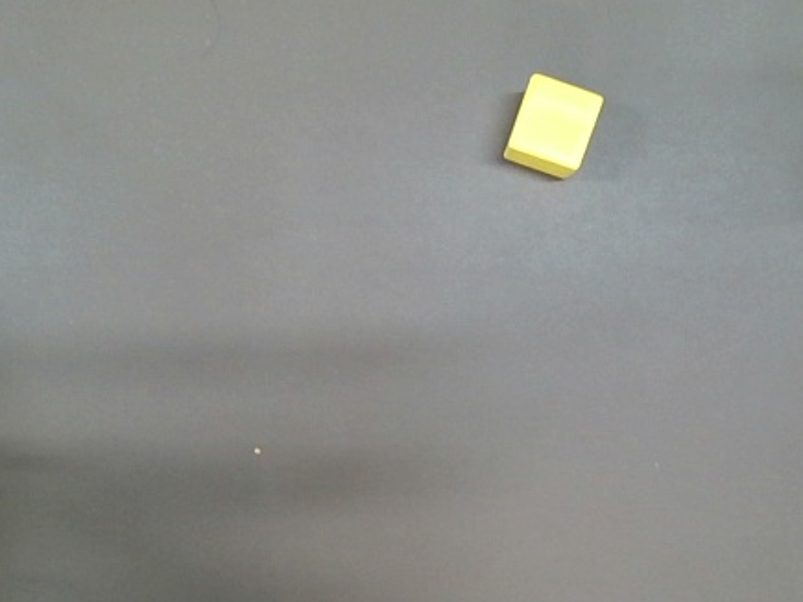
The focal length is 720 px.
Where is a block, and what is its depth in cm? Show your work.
Position in the image: (552, 122)
Edge pixels: (538, 172), (568, 83)
Size in the image = √((568 - 538)² + (172 - 83)²) = 94 px
Real size ≈ 5.8 cm
Depth = focal length · real size / size in the image = 720 · 5.8 / 94 = 44.4 cm
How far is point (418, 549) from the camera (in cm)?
56.6
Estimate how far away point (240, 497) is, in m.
0.563
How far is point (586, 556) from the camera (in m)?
0.561
